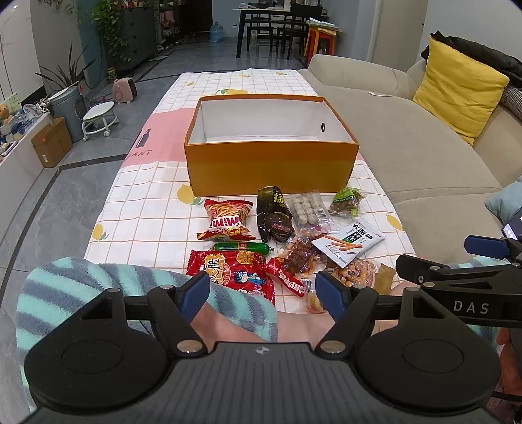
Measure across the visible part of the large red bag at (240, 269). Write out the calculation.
Actual size ≈ 12.3 cm
Opposite edges: (191, 252), (272, 281)
Size in pixels = √((272 − 191)² + (281 − 252)²) = 86 px
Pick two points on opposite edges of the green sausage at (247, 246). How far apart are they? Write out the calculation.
Actual size ≈ 8.4 cm
Opposite edges: (214, 244), (272, 249)
Size in pixels = √((272 − 214)² + (249 − 244)²) = 58 px
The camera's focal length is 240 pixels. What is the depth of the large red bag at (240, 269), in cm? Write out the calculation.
Depth = focal length × actual size ÷ size in pixels = 240 × 12.3 ÷ 86 = 34.3 cm
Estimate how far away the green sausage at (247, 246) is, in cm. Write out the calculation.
Depth = focal length × actual size ÷ size in pixels = 240 × 8.4 ÷ 58 = 34.8 cm
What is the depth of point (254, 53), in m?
3.021
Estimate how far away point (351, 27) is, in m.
1.897
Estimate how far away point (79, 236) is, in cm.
83.4
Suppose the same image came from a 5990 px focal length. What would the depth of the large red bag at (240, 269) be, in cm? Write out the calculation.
Depth = focal length × actual size ÷ size in pixels = 5990 × 12.3 ÷ 86 = 856.7 cm
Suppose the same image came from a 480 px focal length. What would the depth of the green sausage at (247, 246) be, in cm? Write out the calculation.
Depth = focal length × actual size ÷ size in pixels = 480 × 8.4 ÷ 58 = 69.5 cm
